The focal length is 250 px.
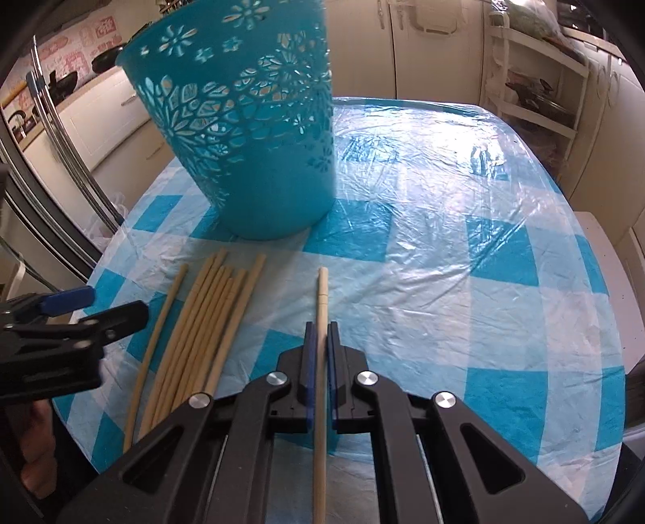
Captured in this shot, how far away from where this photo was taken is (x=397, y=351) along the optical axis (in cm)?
11.8

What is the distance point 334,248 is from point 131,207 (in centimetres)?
122.3

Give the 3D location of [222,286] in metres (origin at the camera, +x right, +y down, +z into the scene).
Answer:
(-0.067, 0.011, 0.156)

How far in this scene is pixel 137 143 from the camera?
32.23 inches

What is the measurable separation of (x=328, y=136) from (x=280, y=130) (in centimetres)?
4.2

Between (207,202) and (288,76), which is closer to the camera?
(288,76)

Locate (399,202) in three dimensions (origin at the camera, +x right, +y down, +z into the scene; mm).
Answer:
(59, -51, 177)

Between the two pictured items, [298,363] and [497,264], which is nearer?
[298,363]

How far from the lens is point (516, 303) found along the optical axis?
0.115 metres

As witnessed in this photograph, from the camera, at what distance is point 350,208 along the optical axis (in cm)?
18.2

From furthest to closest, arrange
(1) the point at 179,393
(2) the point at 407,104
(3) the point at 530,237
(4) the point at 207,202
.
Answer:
(2) the point at 407,104, (4) the point at 207,202, (3) the point at 530,237, (1) the point at 179,393

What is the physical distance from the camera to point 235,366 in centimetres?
12.6

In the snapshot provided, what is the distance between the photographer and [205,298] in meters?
0.152

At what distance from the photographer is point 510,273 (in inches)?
4.99

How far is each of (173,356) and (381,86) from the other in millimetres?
1146

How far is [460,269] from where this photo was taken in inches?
5.40

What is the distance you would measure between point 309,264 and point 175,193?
20.6cm

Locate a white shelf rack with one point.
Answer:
[536,81]
